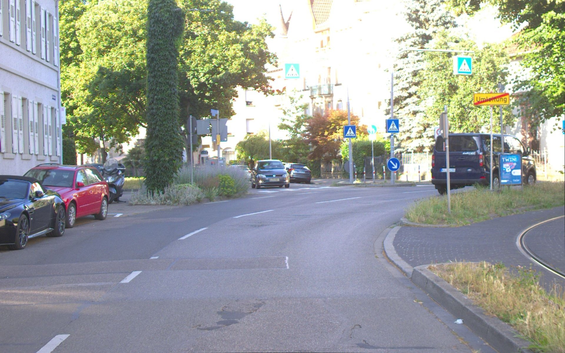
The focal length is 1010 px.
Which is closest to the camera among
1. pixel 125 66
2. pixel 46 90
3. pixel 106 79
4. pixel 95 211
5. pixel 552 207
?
pixel 95 211

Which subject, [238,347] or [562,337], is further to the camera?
[238,347]

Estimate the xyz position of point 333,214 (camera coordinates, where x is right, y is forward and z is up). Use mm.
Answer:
(1316, 25054, -1022)

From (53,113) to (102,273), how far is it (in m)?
23.9

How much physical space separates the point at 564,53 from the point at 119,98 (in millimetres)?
34327

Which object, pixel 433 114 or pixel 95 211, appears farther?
pixel 433 114

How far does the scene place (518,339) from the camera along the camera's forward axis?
795 centimetres

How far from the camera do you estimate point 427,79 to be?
63.3 meters

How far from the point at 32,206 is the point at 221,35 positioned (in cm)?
3801

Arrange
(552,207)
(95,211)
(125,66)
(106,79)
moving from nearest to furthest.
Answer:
(95,211), (552,207), (125,66), (106,79)

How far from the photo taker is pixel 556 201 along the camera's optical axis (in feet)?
89.8

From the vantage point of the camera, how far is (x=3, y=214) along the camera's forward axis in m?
17.9

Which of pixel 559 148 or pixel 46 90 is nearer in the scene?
pixel 46 90

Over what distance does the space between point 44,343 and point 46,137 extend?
2762 cm

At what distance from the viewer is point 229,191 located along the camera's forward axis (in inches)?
1382

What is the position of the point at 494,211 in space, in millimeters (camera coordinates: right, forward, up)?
(5001, 23527, -884)

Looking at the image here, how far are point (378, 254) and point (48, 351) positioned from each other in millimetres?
7943

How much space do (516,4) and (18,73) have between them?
51.1 ft

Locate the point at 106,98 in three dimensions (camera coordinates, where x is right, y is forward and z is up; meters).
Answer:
(-10.54, 61.22, 4.47)

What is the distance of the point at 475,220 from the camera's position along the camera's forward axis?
21.6 meters

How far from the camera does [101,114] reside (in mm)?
61661

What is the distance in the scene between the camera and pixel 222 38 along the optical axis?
184ft

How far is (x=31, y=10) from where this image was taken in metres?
34.4
